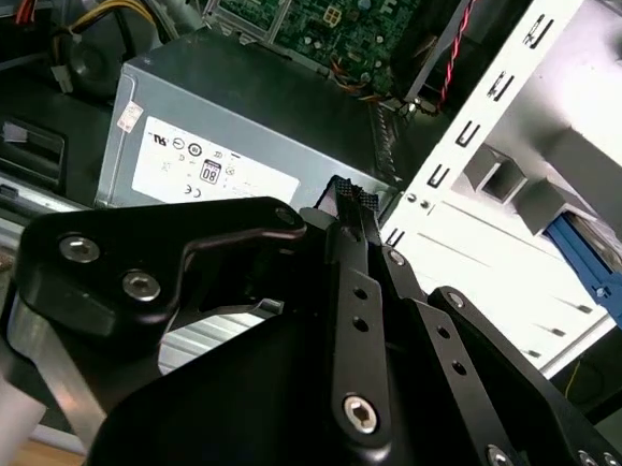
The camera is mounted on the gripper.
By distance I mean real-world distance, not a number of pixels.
[request] need distance pixel [489, 279] to pixel [114, 33]
[reply] 15.8 inches
[request] Find the distance between pixel [588, 334] and pixel [497, 331].
[reply] 17.6 inches
[request] Looking at this photo, what's the depth of pixel [114, 33]?
[reply] 12.7 inches
[request] At what distance from the camera does pixel [497, 331] appear?
[reply] 4.3 inches
[request] Pixel [369, 44] and pixel [588, 334]: which one is nearer to the camera?
[reply] Pixel [369, 44]
[request] Tell me the distance from the camera to pixel [381, 341].
[reply] 3.2 inches
[request] Tell me the distance from the viewpoint to pixel [606, 57].
[reply] 12.0 inches
[request] Need depth of pixel [489, 279] from the camera.
[reply] 17.0 inches
